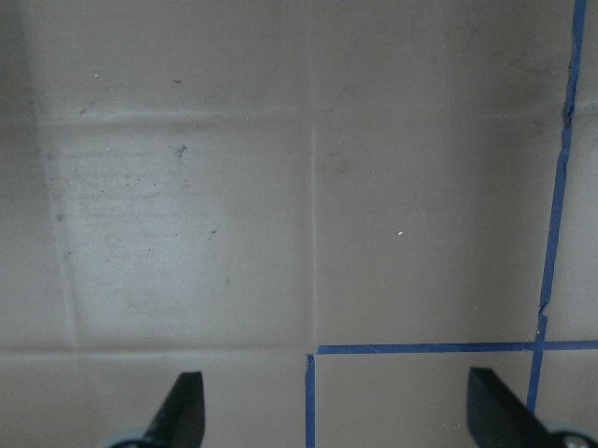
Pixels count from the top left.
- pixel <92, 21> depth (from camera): 0.362 m.
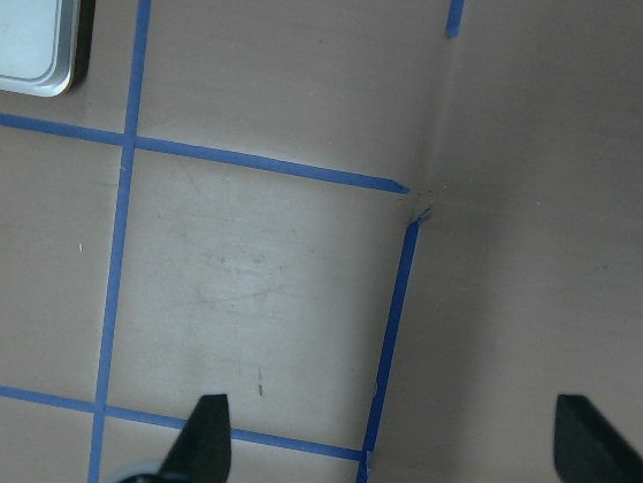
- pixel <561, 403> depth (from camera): 0.127 m.
